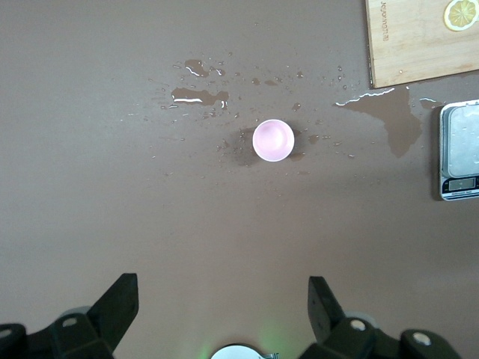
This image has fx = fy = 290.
The forward distance from the fingertips along the tool axis to the pink cup near (273,137) is 43 cm.
With respect to the gripper tips, the lateral displacement of the pink cup near (273,137) is 7 cm right.
For pointing at the pink cup near (273,137), the required shift in the wrist image is up.
